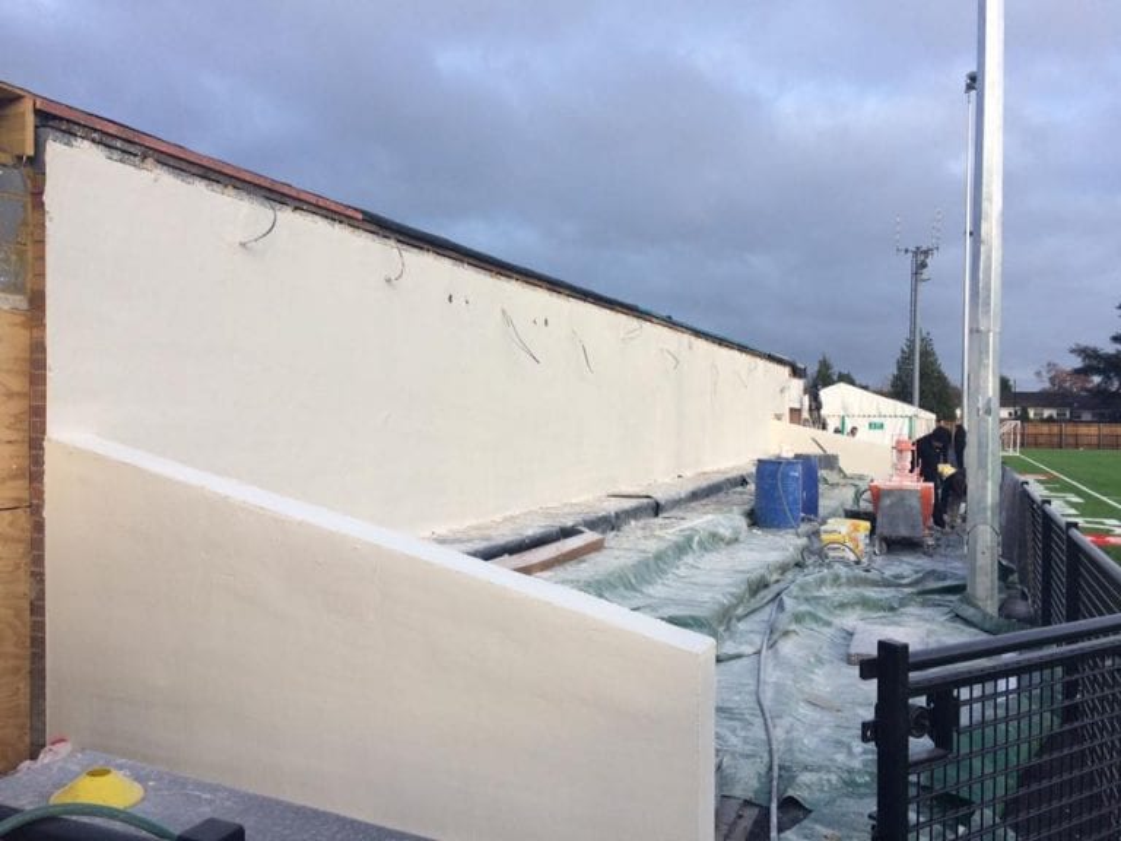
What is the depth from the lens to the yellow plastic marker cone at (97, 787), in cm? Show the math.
Edge pixels: (53, 793), (142, 800)
True span across the view ≈ 36.6 cm
Apparent span = sqrt((142 - 53)^2 + (800 - 793)^2) = 89 px
Focal length ≈ 910 px
Distance = focal length * true span / apparent span = 910 * 36.6 / 89 = 374.2 cm
